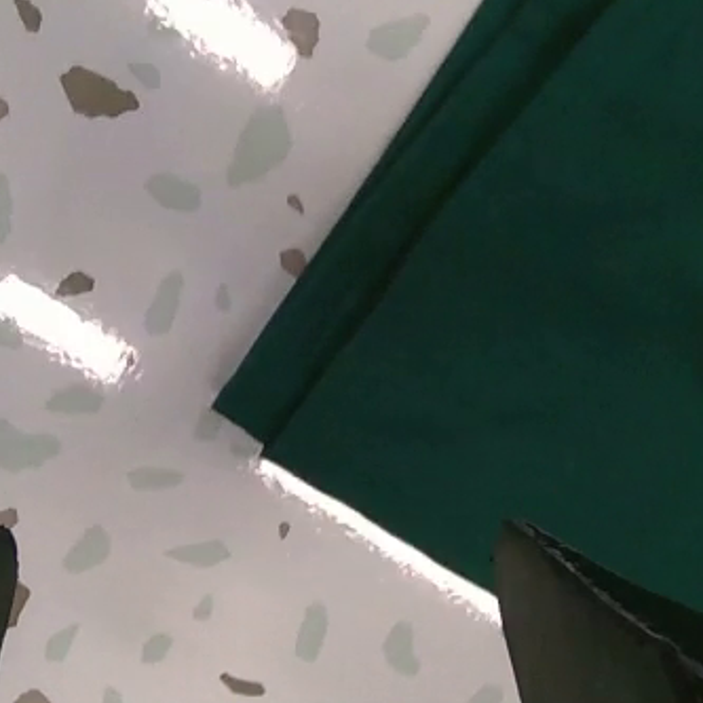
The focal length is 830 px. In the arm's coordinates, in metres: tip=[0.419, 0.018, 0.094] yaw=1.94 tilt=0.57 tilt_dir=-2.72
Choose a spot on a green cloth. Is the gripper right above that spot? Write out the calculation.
Green cloth: at (632, 302)
Going straight down, the gripper lands at: (275, 416)
Error right in the image ≈ 0.091 m
Error up in the image ≈ 0.032 m
Image right, in the arm's axes = (cos(yaw), sin(yaw)) = (cos(1.94), sin(1.94)) = (-0.361, 0.933)
Image up, in the arm's axes = (-sin(yaw), cos(yaw)) = (-0.933, -0.361)
Move = error right × image right + error up × image up = 0.091 × (-0.361, 0.933) + 0.032 × (-0.933, -0.361) = (-0.063, 0.073) m
Target = tip + move = (0.419, 0.018) + (-0.063, 0.073) = (0.356, 0.091) m
Length of the move = √((-0.063)² + 0.073²) = 0.096 m
Lined up (within 0.02 m)? 0.096 ≥ 0.02, so no
